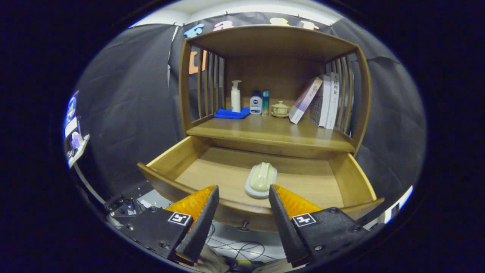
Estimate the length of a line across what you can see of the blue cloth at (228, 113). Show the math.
Real span ≈ 16.2 cm
Endpoints: (214, 114), (249, 113)
Apparent span = √((249 − 214)² + (114 − 113)²) = 35 px
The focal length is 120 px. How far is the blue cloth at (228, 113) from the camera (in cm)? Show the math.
Distance from the camera = focal length × real span ÷ apparent span = 120 × 16.2 ÷ 35 = 55.5 cm
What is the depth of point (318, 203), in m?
0.221
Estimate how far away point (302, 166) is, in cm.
36.5
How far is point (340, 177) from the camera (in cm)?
26.3
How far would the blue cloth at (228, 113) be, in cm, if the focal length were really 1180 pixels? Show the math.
Distance from the camera = focal length × real span ÷ apparent span = 1180 × 16.2 ÷ 35 = 546.2 cm
